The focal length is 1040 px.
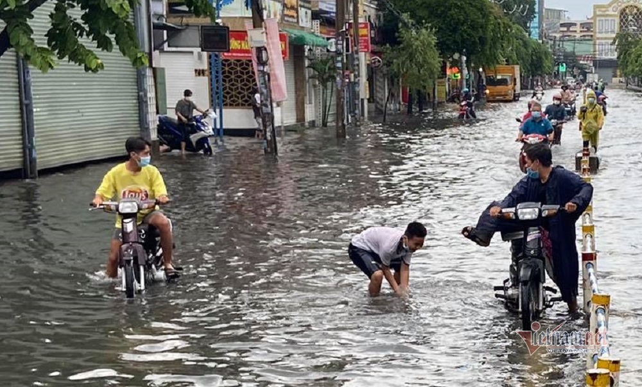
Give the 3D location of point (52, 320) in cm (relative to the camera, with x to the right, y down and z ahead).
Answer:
(-222, 105, 865)

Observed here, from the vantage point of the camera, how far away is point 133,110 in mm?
24078

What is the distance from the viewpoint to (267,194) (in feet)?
57.2

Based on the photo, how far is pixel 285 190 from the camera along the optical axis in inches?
714

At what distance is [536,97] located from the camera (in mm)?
25141

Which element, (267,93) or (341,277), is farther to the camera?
(267,93)

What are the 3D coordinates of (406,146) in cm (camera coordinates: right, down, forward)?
(243, -135, 2978)

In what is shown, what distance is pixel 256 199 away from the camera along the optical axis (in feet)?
55.2

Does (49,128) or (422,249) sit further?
(49,128)

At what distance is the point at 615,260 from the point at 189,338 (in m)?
5.28

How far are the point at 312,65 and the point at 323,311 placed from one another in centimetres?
3284

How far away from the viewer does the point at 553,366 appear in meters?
7.10

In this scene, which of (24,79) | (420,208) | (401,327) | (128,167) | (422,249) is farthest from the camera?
(24,79)

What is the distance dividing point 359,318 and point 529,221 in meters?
1.62

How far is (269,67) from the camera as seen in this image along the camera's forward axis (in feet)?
84.3

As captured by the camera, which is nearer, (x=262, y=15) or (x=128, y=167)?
(x=128, y=167)

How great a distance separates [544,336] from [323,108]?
36485 millimetres

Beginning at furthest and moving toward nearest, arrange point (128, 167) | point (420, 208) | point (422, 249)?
point (420, 208), point (422, 249), point (128, 167)

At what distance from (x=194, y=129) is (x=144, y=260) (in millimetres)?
16890

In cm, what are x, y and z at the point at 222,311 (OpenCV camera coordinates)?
(-85, 101, 897)

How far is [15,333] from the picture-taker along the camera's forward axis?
8.21m

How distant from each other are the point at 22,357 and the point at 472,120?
40.4 metres

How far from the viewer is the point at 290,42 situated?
38.2 metres
